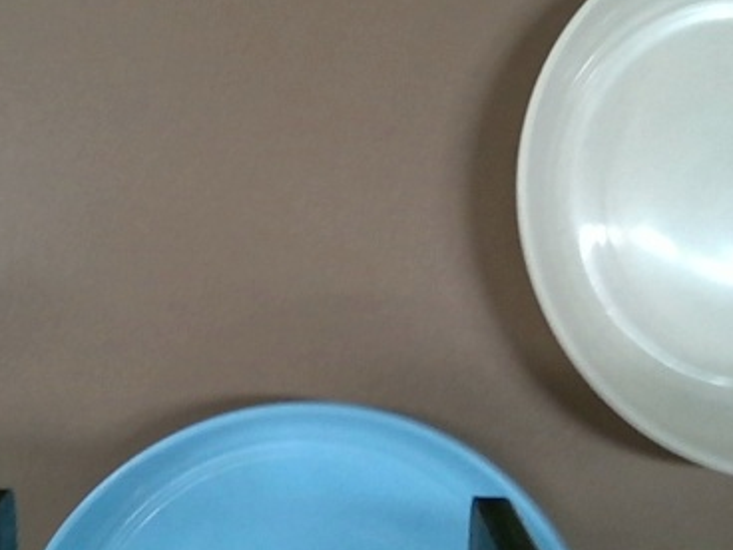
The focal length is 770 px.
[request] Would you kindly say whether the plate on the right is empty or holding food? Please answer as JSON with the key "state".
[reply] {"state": "empty"}
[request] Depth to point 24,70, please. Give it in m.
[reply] 0.270 meters.
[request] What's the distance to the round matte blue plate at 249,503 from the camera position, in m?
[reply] 0.269 meters.
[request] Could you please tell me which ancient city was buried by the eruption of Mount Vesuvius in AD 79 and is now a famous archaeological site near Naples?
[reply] Pompeii
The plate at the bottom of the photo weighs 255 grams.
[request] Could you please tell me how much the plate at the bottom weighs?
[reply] 255 grams
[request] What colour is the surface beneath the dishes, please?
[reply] The surface is brown.
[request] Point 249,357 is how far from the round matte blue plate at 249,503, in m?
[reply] 0.050 meters.
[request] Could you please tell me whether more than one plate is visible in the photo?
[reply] Yes, two plates.
